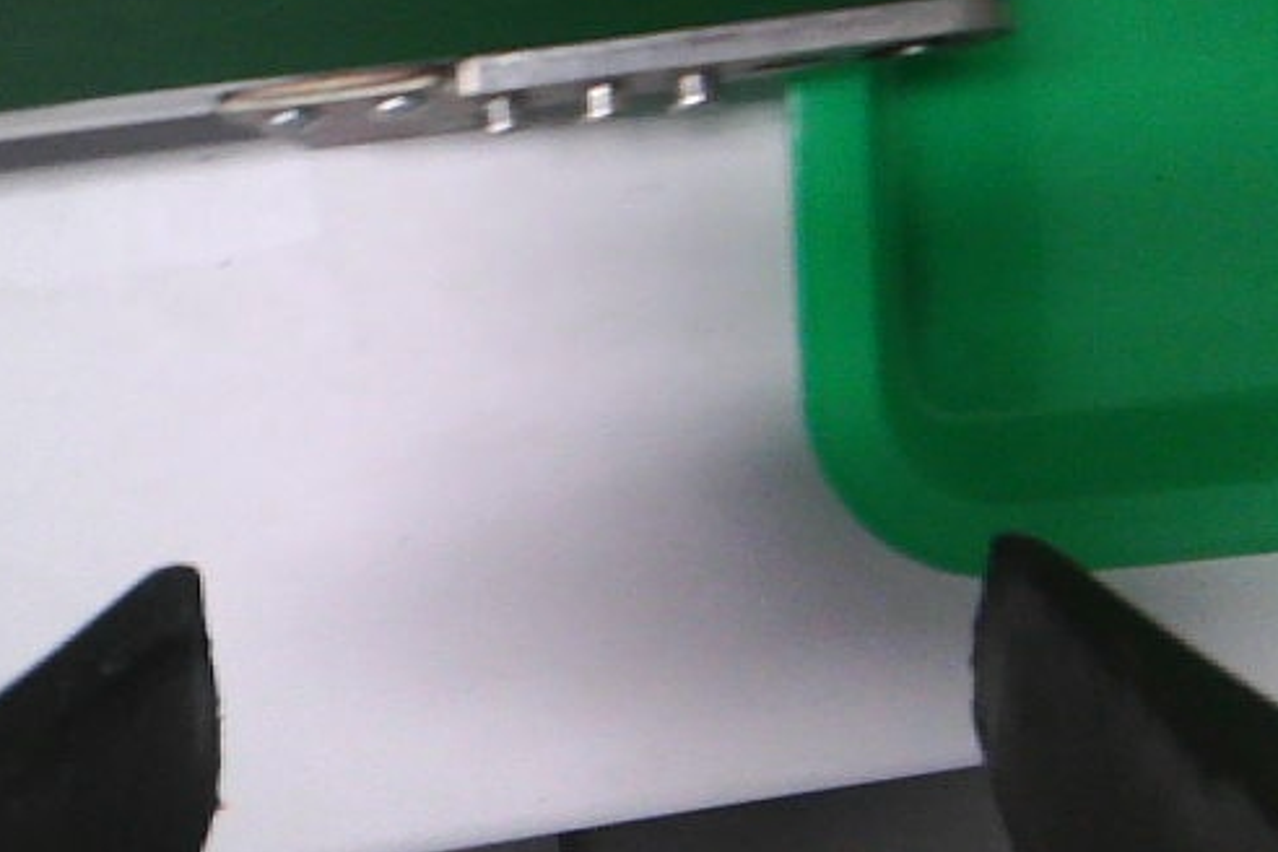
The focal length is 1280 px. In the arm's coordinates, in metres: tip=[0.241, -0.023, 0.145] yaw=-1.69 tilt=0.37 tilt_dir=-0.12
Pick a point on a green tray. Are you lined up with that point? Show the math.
Green tray: pixel (1110, 242)
Where the gripper would land: (612, 465)
Gap right in the picture ≈ 0.100 m
Gap up in the picture ≈ 0.042 m
Picture right, in the arm's axes = (cos(yaw), sin(yaw)) = (cos(-1.69), sin(-1.69)) = (-0.119, -0.993)
Picture up, in the arm's axes = (-sin(yaw), cos(yaw)) = (0.993, -0.119)
Move = gap right · picture right + gap up · picture up = 0.100 · (-0.119, -0.993) + 0.042 · (0.993, -0.119) = (0.030, -0.104) m
Target = tip + move = (0.241, -0.023) + (0.030, -0.104) = (0.271, -0.127) m
Distance to move = √(0.030² + (-0.104)²) = 0.108 m
Lined up (within 0.02 m)? 0.108 ≥ 0.02, so no
